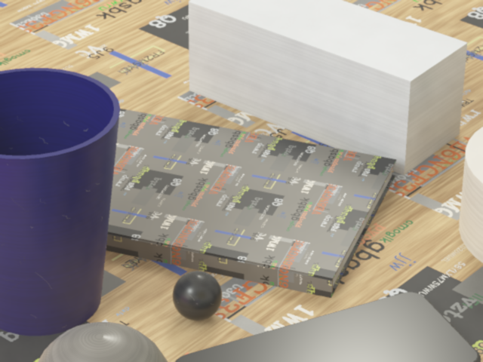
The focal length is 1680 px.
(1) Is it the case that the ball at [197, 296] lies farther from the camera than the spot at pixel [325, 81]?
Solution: no
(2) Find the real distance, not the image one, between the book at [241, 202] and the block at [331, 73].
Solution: I'd say 10.6 centimeters.
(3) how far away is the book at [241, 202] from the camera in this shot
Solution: Looks like 94.7 centimeters.
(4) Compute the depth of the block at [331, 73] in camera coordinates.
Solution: Around 99.9 centimeters.
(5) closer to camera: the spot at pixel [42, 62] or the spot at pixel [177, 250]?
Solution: The spot at pixel [177, 250], I think.
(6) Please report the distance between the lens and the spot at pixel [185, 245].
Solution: I'd say 91.0 centimeters.
